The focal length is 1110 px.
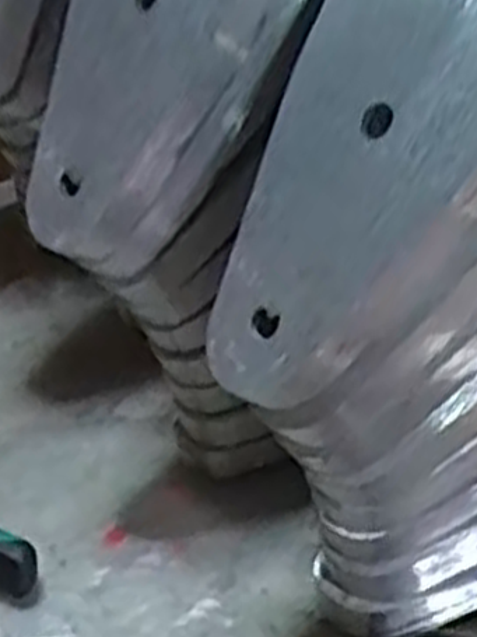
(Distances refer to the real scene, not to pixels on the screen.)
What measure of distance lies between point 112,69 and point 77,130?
0.062 feet

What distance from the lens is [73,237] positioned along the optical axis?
300 millimetres

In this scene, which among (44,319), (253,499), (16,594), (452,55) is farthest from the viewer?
(44,319)

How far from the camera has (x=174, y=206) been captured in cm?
30.2

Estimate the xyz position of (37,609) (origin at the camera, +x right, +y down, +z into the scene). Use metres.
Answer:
(-0.060, 0.086, 0.322)

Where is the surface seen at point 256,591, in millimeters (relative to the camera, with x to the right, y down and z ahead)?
(5, 81, 324)

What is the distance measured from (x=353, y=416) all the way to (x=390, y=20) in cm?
9.2

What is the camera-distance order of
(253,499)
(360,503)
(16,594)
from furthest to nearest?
1. (253,499)
2. (16,594)
3. (360,503)

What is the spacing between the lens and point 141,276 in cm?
31.2

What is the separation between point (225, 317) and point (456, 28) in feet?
0.272

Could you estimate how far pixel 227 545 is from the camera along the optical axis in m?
0.341

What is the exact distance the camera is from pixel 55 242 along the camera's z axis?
30.3cm

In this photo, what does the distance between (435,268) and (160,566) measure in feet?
0.470

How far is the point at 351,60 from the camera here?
266 mm

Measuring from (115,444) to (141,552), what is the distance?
55 millimetres

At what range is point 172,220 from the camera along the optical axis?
12.00 inches

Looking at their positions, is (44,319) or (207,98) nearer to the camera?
(207,98)

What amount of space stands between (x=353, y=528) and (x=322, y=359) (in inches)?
2.42

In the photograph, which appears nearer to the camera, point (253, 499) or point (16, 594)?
point (16, 594)

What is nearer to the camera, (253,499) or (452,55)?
(452,55)

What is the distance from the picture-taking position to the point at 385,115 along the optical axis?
0.254 metres

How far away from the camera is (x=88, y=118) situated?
0.302 meters

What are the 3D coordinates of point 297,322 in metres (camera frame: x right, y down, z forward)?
(0.013, 0.001, 0.251)
